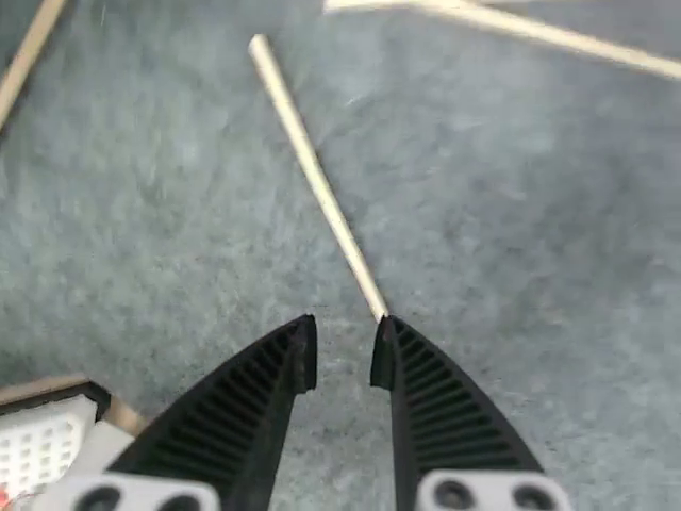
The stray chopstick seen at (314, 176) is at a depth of 218 mm.
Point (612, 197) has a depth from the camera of 234 mm.
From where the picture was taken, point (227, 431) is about 90 mm away.
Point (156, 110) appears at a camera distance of 207 mm.
